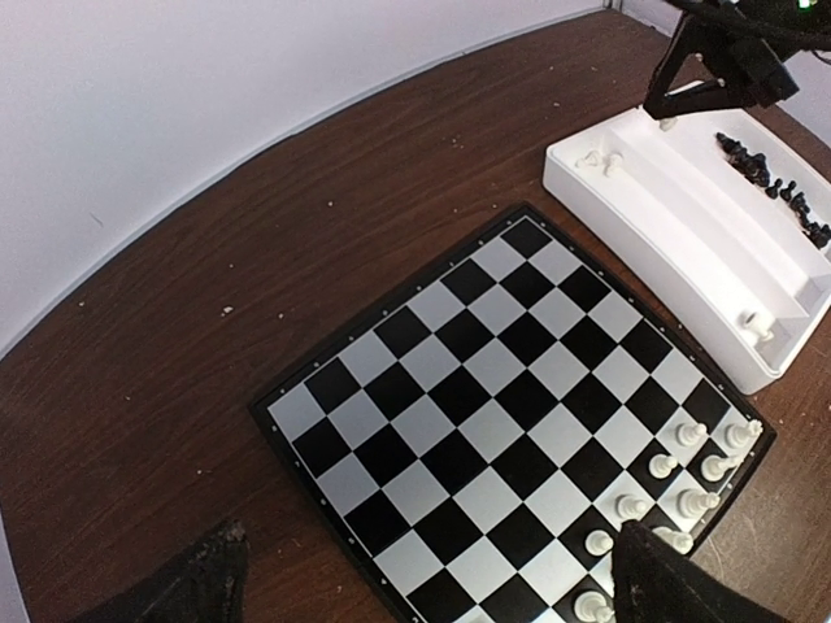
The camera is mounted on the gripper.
[request] how far left-right is the white pawn at pixel 590,606 relative to the hand
Answer in inches. Answer in a sentence.
[reply] Measured left/right from the fingertips, the white pawn at pixel 590,606 sits 3.8 in to the right.
[request] For alignment with the white tray at pixel 722,252, how should the TCP move across and up or down in its own frame, in inches? Answer in a sentence.
[reply] The alignment correction needed for the white tray at pixel 722,252 in the gripper's frame is 10.2 in to the right and 0.4 in up.
[request] How far to the left or right of where the gripper is pointing is the small white nub at pixel 691,434, in inches? Answer in a sentence.
[reply] For the fingers to line up with the small white nub at pixel 691,434, the hand should shift 6.7 in to the right.
[request] Is the white tray at pixel 722,252 still farther away than 23 in along the line the tool tip is pointing? Return a boolean.
[reply] false
[request] Along the approach vector, what's the offset from the TCP to the white pawn at pixel 590,606, in inches? Answer in a sentence.
[reply] Only counting the approach direction, the white pawn at pixel 590,606 is forward of the fingertip plane by 2.4 in.
